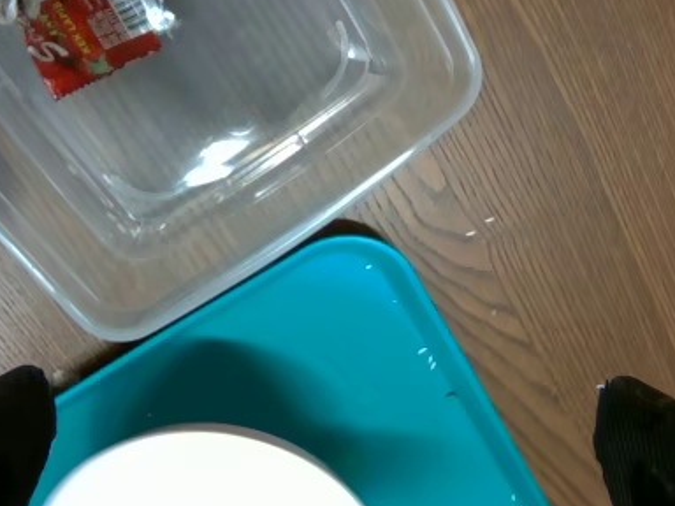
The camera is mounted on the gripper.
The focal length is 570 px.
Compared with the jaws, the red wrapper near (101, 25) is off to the left.
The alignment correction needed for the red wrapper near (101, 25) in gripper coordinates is 0.104 m left and 0.028 m up.
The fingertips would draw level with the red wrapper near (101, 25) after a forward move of 0.198 m.
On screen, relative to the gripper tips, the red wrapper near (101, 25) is higher.
